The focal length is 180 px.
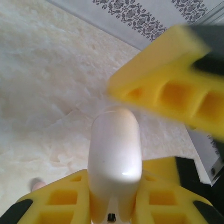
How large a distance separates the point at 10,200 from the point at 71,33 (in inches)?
13.08

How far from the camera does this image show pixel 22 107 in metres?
0.235

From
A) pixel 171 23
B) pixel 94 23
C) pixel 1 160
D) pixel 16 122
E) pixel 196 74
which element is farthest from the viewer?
pixel 171 23

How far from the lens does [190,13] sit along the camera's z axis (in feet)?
2.061

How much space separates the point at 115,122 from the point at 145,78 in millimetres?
22

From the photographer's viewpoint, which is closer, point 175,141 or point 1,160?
point 1,160

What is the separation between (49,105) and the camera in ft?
0.879

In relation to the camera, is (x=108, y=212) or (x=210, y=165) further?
(x=210, y=165)

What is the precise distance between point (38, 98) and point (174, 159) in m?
0.202

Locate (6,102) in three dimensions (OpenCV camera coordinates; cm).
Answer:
(-12.9, -1.1, 22.2)

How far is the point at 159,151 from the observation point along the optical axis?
440 millimetres

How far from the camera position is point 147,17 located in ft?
1.904

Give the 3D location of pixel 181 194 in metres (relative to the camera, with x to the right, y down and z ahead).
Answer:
(0.025, 0.030, 0.066)

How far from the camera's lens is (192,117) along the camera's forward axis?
0.200 ft

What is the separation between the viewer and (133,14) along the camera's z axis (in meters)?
0.551

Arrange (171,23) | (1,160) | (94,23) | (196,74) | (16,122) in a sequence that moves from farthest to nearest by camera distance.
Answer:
(171,23) → (94,23) → (16,122) → (1,160) → (196,74)

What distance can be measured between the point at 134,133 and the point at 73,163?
200mm

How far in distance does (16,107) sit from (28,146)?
0.053 meters

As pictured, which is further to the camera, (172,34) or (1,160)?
(1,160)

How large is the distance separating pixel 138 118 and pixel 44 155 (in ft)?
0.852

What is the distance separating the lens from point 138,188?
7.0cm

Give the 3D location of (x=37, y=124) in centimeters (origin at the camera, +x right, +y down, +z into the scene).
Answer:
(-9.8, 1.6, 24.0)

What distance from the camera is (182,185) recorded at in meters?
0.122
